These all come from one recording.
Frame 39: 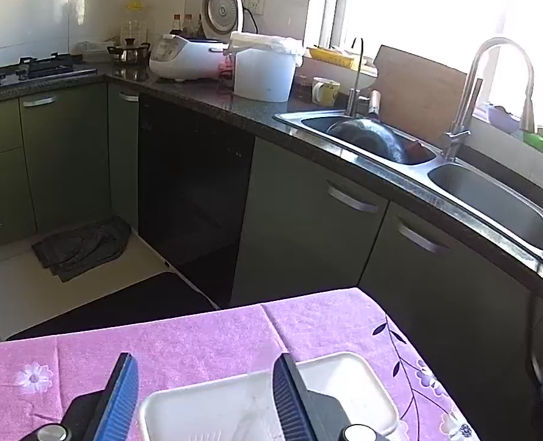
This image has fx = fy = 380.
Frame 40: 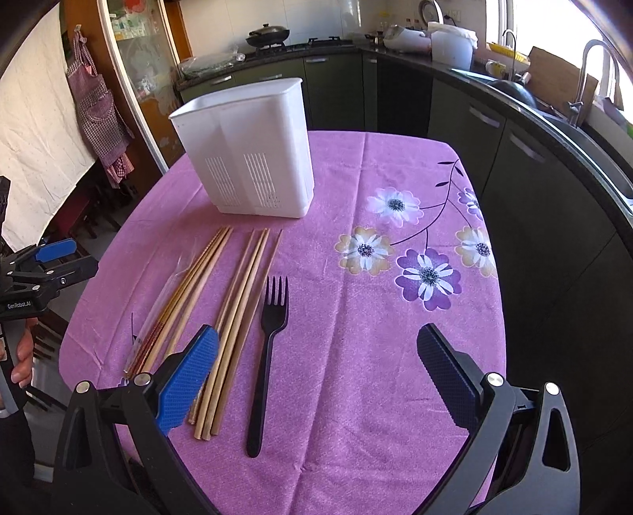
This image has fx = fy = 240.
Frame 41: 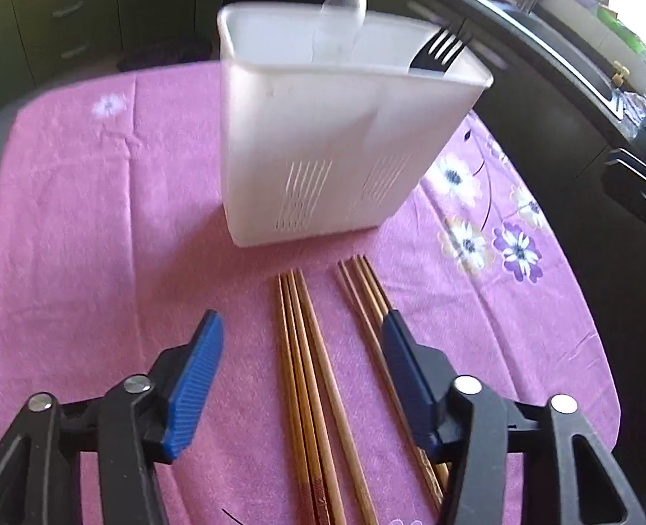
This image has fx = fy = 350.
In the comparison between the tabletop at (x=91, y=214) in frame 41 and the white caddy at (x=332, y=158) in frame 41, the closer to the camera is the white caddy.
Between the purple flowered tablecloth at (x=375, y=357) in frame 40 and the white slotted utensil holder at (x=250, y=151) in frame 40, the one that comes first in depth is the purple flowered tablecloth.
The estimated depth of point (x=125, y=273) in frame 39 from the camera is 1.52 m.
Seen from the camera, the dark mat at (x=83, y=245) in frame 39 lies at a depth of 1.60 m.
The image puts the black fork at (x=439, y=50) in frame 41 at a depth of 0.18 m.
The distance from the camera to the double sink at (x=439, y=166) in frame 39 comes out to 0.94 m.
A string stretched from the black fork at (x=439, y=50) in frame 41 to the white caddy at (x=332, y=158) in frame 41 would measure 0.10 m.
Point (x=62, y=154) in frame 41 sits 0.24 m from the camera.
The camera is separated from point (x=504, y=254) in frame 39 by 0.61 m.
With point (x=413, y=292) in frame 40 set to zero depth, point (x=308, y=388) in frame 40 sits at -0.04 m.
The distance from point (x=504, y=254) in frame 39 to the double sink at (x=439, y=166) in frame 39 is 0.39 m.
